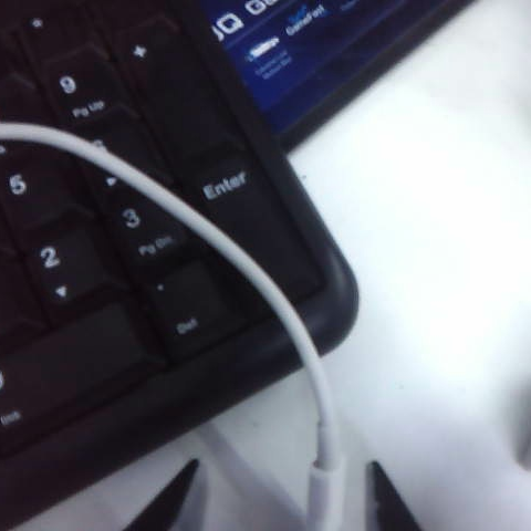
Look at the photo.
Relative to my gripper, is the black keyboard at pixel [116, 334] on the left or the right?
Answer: left
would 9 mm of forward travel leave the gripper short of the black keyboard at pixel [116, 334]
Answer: yes
